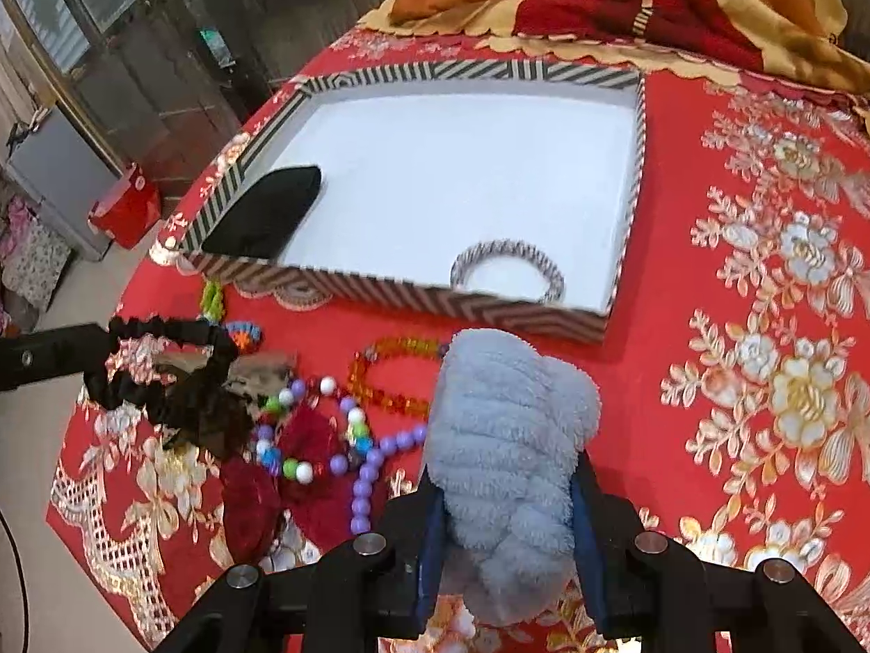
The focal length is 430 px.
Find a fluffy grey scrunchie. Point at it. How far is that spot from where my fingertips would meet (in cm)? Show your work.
Where the fingertips would meet: pixel (503, 470), depth ≈ 12.9 cm
Fluffy grey scrunchie: pixel (507, 451), depth ≈ 9.3 cm
Forward = object depth - fingertip depth = 9.3 - 12.9 = -3.6 cm
Right of the fingertips ≈ 0.0 cm
Down from the fingertips ≈ -1.5 cm
Total distance = √(forward² + right² + down²) = √((-3.6)² + 0.0² + (-1.5)²) = 3.9 cm
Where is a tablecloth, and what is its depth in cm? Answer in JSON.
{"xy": [808, 346], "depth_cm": 20.5}
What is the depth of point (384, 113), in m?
0.340
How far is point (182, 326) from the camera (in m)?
0.141
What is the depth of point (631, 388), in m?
0.212
